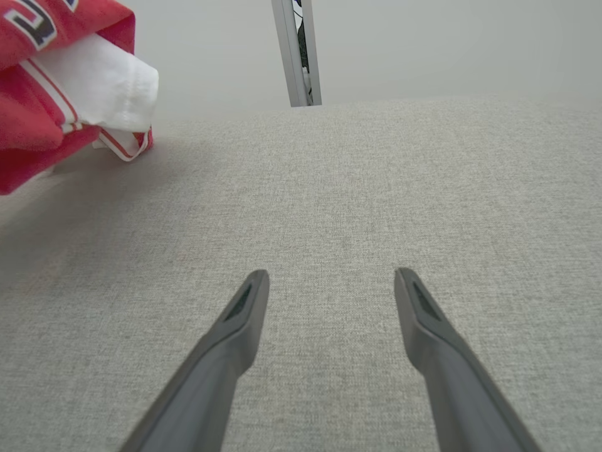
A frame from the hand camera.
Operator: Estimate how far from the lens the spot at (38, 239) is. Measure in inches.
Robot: 9.2 in
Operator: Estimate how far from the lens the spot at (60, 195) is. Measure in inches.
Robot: 11.4 in
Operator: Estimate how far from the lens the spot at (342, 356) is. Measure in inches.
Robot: 4.9 in
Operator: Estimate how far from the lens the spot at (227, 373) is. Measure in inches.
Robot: 2.9 in
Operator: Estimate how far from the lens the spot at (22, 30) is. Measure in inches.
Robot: 6.6 in
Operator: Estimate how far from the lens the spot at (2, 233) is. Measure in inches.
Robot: 10.1 in
